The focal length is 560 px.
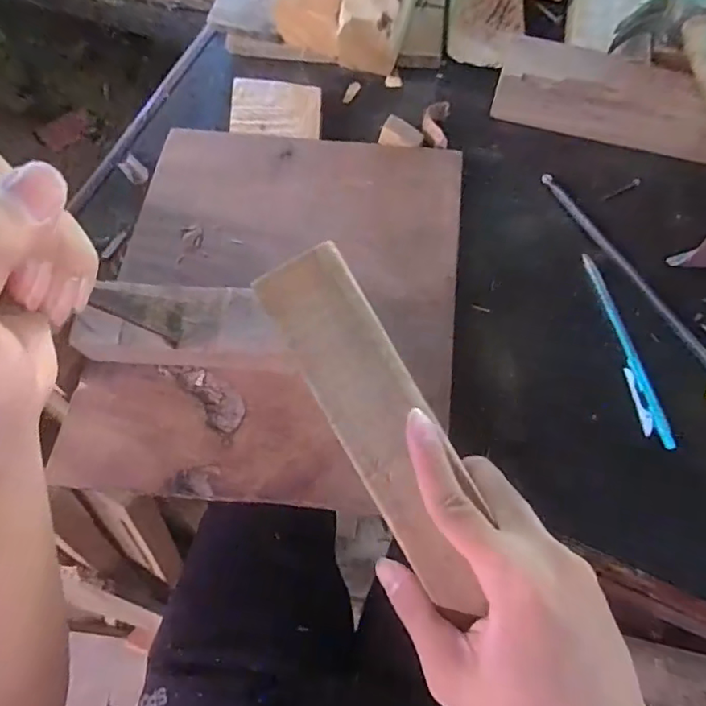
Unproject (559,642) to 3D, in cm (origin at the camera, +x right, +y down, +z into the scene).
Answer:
(8.6, 12.0, 23.2)

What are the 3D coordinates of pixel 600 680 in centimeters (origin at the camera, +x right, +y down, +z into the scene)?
(10.7, 14.2, 24.1)

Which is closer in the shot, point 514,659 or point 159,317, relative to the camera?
point 514,659

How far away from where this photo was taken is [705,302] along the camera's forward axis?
0.377 metres

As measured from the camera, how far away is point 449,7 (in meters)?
0.459

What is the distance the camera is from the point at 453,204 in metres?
0.388

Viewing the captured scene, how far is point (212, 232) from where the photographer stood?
0.383 m

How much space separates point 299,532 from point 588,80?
0.440 meters

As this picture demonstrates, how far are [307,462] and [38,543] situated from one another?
141 mm

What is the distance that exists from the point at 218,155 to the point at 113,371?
170 mm

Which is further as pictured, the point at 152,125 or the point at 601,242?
the point at 152,125

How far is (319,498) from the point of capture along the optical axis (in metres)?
0.322

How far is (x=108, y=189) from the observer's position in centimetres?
42.1

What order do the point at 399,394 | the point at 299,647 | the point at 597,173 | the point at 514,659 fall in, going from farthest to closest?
the point at 299,647
the point at 597,173
the point at 399,394
the point at 514,659

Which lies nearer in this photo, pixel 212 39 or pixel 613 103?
pixel 613 103

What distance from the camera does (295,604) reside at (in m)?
0.485

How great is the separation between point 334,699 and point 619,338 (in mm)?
352

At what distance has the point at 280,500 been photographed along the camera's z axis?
32.0 centimetres

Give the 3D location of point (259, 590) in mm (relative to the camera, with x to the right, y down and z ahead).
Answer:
(-81, 206, 485)

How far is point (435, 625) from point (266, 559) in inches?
10.73

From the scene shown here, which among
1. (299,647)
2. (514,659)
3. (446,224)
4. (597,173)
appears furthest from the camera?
(299,647)

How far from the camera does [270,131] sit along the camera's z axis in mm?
421

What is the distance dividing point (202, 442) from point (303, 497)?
0.070 meters
